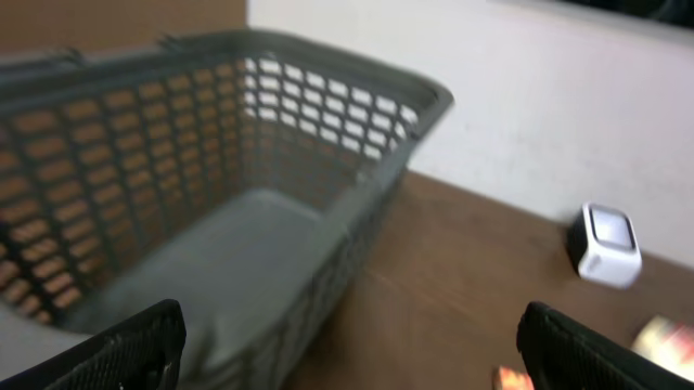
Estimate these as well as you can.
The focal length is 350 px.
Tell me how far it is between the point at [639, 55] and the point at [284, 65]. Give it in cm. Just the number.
57
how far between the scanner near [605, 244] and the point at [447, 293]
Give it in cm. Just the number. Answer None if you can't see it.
29
